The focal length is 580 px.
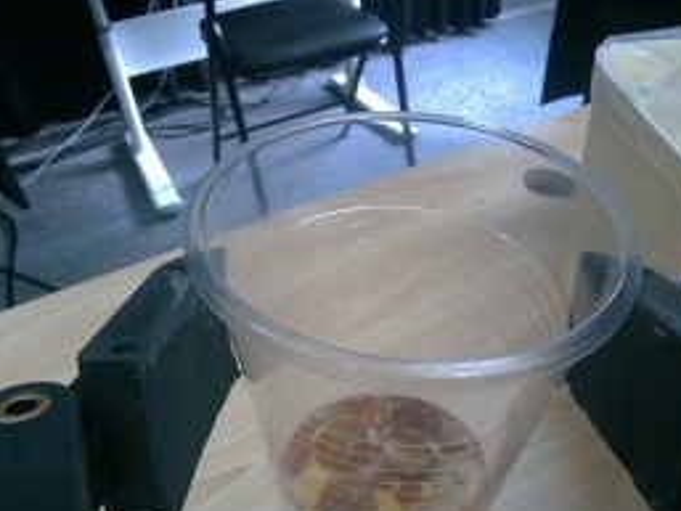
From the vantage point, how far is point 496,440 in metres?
0.081

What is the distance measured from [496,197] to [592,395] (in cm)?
4.3

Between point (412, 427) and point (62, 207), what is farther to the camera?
point (62, 207)

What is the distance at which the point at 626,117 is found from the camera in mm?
263

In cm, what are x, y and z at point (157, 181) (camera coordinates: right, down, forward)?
(-50.9, -20.6, 161.6)

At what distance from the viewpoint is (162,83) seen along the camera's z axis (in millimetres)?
2018

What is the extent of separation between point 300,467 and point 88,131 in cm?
209.8

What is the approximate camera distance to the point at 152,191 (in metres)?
1.582

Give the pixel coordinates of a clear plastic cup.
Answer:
[409,284]

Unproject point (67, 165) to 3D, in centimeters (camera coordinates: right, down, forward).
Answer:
(-84.8, -27.9, 180.2)

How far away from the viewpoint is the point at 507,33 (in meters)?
2.410

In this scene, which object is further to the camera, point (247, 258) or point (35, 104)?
point (35, 104)

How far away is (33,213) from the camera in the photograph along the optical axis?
5.303 ft

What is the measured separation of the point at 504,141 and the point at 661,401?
0.054 meters

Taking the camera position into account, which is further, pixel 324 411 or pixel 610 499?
pixel 610 499

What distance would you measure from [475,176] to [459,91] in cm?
202.2

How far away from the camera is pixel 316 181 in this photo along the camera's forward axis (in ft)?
0.379

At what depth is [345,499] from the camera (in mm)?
91
